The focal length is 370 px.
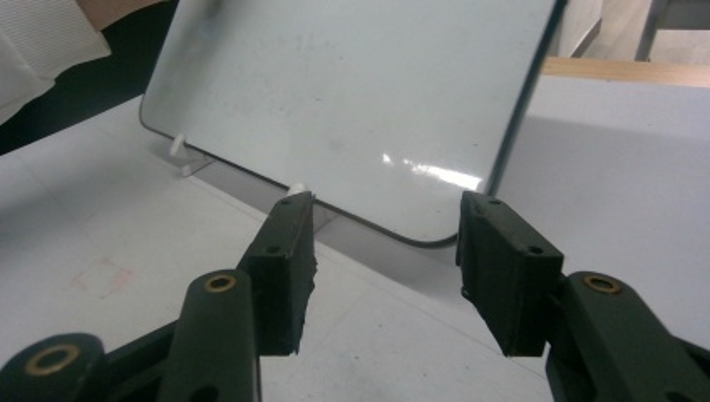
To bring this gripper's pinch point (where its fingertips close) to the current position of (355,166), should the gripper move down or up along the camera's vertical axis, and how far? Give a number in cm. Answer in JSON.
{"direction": "up", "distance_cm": 2.7}

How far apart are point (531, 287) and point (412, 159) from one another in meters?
0.13

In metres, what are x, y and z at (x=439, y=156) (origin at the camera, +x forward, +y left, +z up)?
(0.190, -0.044, 0.023)

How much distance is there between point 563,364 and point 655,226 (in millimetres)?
190

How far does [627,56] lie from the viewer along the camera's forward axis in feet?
5.50

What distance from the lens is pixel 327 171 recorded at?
0.759 feet

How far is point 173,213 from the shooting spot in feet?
1.01

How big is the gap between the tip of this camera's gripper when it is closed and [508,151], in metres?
0.09

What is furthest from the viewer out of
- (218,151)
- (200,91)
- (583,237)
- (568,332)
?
(200,91)

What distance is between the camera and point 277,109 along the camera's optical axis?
0.888 feet

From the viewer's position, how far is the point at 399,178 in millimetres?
201

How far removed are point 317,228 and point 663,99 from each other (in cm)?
30.0

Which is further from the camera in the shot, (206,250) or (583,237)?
(206,250)

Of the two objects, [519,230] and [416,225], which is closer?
[519,230]

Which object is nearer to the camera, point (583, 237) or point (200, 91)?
point (583, 237)

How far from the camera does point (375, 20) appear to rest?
233 millimetres

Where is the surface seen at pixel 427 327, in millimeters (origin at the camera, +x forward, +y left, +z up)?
(185, -37, -65)

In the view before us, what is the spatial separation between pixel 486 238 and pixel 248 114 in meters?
0.25

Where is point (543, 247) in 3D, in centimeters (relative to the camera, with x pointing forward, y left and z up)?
(7.4, -3.8, -0.9)

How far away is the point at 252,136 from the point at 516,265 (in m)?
0.24

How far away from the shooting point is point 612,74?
366 millimetres

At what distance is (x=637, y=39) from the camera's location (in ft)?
5.87

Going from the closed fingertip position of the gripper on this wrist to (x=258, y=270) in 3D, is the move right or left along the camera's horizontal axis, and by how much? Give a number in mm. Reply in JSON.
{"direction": "left", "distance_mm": 28}

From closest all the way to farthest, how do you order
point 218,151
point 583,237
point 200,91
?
point 583,237, point 218,151, point 200,91

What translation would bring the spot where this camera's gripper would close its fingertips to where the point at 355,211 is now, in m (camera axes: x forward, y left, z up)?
(0.101, 0.008, 0.000)

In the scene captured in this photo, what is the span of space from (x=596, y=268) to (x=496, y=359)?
0.08 meters

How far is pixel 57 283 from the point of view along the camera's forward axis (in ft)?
0.87
